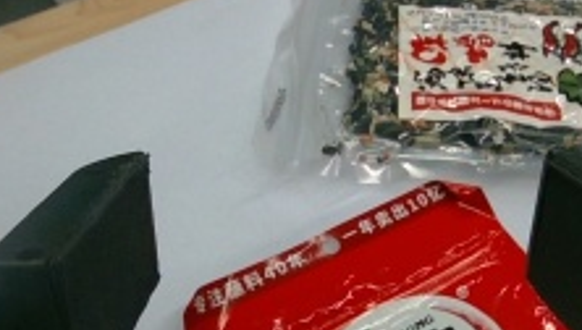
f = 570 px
1. Work out whether the point at (517, 116) or the point at (499, 310) is the more distant one.
the point at (517, 116)
2. Give me the range from the camera to the point at (512, 77).
311mm
3. what is distance of the point at (237, 103) to the camera
329mm
4. camera to the point at (242, 213) distance pls
278mm
5. How long would a straight line from the point at (512, 77) to the point at (517, 116) be?
31mm
6. the depth at the point at (570, 17)?
354mm
7. Along the viewing direction, how far away is the point at (578, 56)?
325mm
